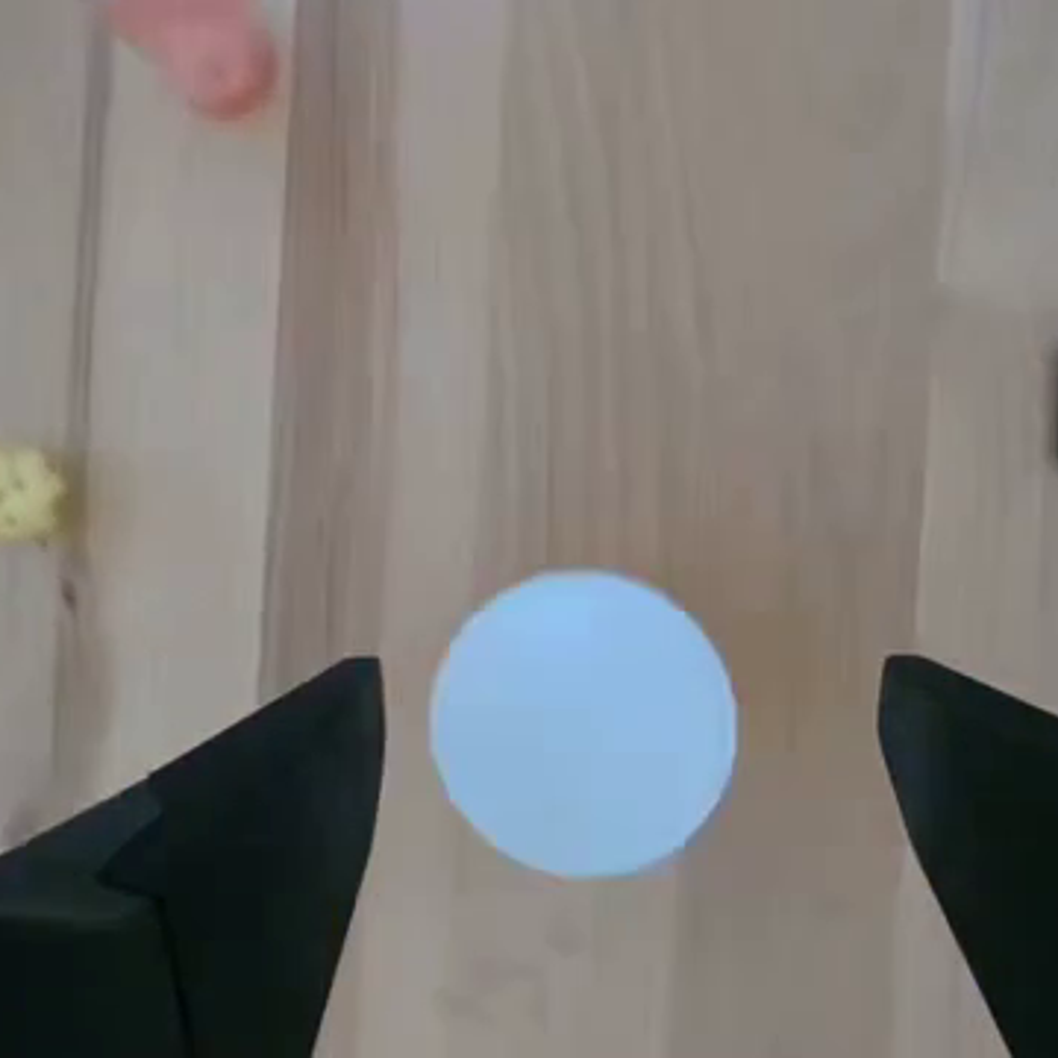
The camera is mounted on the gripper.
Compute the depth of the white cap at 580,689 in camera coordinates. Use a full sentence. The white cap at 580,689 has a depth from the camera of 139 millimeters.
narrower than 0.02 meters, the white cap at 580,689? nope
